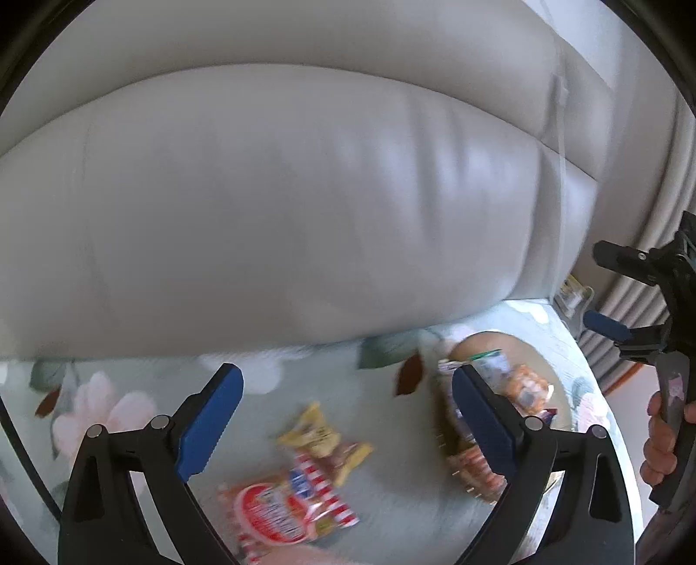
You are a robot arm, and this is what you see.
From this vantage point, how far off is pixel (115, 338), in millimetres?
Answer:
Around 260 millimetres.
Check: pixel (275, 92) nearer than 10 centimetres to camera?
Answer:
No.
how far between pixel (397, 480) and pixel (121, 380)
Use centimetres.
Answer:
Estimated: 40.7 centimetres.
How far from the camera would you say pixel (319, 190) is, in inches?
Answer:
Somewhere near 9.8 inches.
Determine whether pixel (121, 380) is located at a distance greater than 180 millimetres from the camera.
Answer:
Yes.
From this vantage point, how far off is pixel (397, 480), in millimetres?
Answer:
It's 263 millimetres away.
